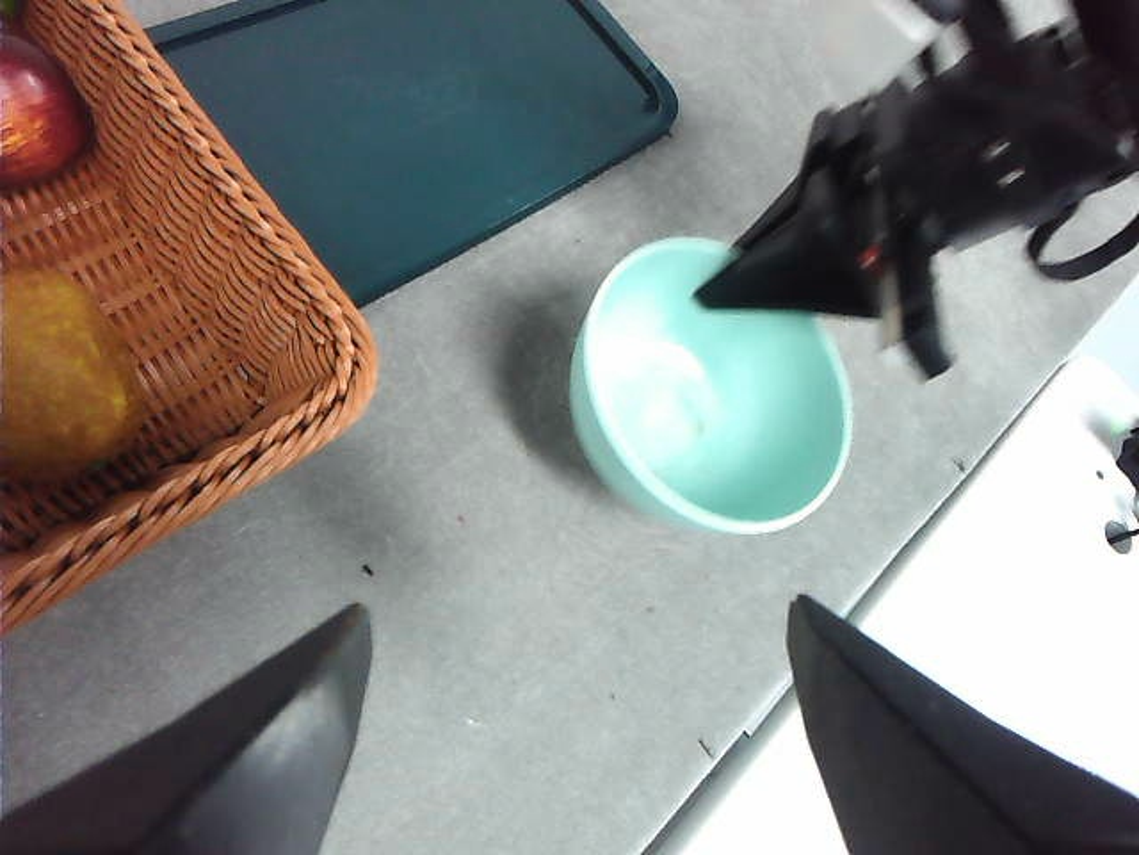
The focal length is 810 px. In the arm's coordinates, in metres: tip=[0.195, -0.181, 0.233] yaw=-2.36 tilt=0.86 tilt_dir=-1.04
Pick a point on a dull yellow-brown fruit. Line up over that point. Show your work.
Dull yellow-brown fruit: at (54, 378)
Spot straight below the gripper: (429, 754)
Error right in the image ≈ -0.137 m
Error up in the image ≈ 0.105 m
Image right, in the arm's axes = (cos(yaw), sin(yaw)) = (cos(-2.36), sin(-2.36)) = (-0.710, -0.704)
Image up, in the arm's axes = (-sin(yaw), cos(yaw)) = (0.704, -0.710)
Move = error right × image right + error up × image up = -0.137 × (-0.710, -0.704) + 0.105 × (0.704, -0.710) = (0.171, 0.022) m
Target = tip + move = (0.195, -0.181) + (0.171, 0.022) = (0.366, -0.159) m
Length of the move = √(0.171² + 0.022²) = 0.172 m
Lined up before the move (within 0.02 m)? 0.172 ≥ 0.02, so no
